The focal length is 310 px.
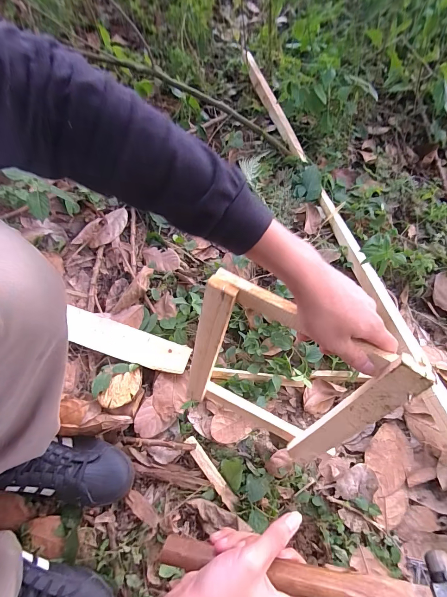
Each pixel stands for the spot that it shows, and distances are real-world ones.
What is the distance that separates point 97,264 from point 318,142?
718mm

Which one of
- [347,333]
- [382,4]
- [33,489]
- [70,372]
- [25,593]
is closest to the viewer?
[347,333]

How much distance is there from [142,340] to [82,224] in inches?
14.63

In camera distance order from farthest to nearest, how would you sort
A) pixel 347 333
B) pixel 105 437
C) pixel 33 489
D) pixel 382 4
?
pixel 382 4, pixel 105 437, pixel 33 489, pixel 347 333

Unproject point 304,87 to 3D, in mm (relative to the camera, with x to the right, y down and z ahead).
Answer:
(223, -558, 870)

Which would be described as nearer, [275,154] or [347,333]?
[347,333]

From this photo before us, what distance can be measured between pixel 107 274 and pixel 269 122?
0.72 metres

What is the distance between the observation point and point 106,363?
0.64 metres

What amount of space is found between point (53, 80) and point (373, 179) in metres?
0.84

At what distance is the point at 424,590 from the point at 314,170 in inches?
34.05

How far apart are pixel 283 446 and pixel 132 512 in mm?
276

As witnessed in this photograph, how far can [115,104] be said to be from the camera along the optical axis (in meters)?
0.24

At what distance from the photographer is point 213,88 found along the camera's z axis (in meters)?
1.25

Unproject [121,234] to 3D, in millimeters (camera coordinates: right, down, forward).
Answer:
(-253, -154, 826)

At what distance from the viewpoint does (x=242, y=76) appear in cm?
128.0

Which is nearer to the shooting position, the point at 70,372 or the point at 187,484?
the point at 187,484

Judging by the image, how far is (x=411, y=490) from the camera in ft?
1.62

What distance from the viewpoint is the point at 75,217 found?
82.2cm

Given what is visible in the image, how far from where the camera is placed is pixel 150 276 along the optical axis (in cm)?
74.7

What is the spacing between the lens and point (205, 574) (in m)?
0.25

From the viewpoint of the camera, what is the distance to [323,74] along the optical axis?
0.82 m

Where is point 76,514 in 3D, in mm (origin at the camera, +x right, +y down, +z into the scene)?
(-233, 347, 486)

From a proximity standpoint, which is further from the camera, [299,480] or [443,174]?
[443,174]
